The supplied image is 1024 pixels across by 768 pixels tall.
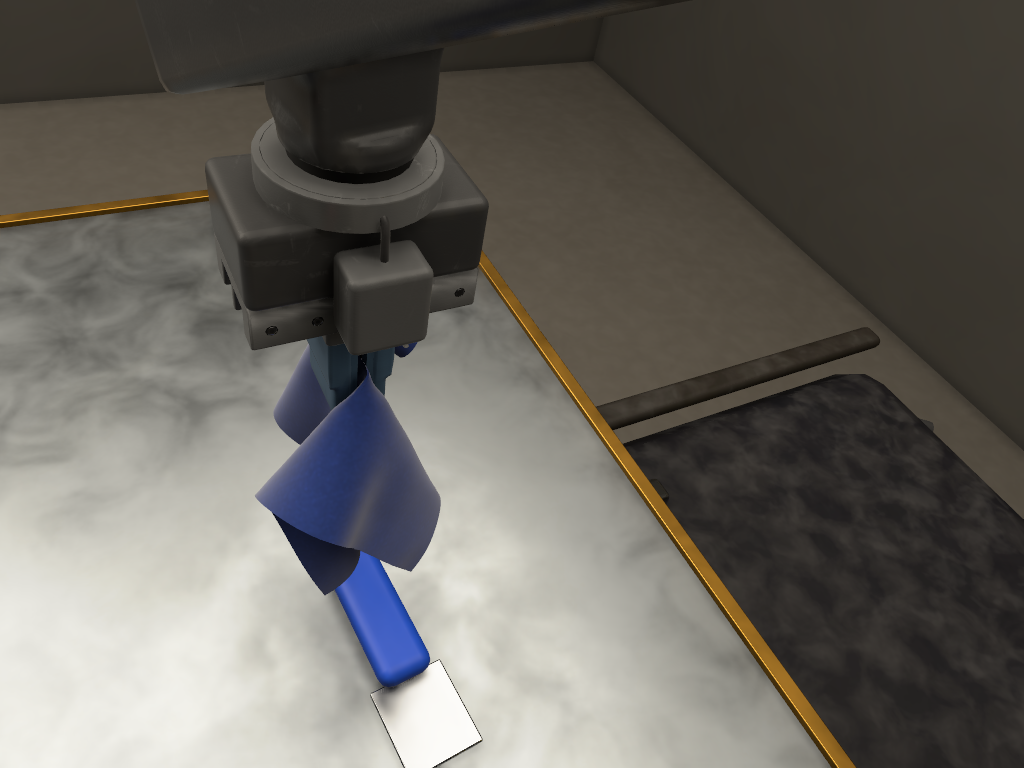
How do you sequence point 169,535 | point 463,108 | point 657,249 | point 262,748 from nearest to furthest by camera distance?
1. point 262,748
2. point 169,535
3. point 657,249
4. point 463,108

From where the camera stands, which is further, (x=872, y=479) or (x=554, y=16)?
(x=872, y=479)

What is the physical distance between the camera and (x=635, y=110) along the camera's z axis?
9.113ft

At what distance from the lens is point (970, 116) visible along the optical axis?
1.803 meters

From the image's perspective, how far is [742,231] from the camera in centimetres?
234.5

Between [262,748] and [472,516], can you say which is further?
[472,516]

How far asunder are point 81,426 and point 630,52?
265.3cm

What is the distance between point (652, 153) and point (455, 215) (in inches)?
96.04

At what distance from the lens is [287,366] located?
2.080 ft

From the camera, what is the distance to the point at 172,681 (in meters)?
0.453

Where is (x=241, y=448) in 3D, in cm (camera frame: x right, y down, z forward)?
(-19.8, 4.7, 57.2)

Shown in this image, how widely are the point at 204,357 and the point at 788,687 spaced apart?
493 mm

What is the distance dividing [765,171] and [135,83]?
189.5cm

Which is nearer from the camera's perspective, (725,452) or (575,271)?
(725,452)

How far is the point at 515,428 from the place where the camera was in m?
0.628

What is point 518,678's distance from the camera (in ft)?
1.600

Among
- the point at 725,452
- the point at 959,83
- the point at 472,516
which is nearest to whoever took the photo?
the point at 472,516

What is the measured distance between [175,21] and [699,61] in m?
2.608

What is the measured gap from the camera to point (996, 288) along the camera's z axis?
1844 mm

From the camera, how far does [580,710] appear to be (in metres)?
0.480

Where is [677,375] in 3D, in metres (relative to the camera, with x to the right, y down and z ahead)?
(0.394, -0.020, 1.861)

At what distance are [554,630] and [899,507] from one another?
0.719m

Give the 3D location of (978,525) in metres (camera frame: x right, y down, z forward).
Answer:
(0.622, 0.189, 1.043)
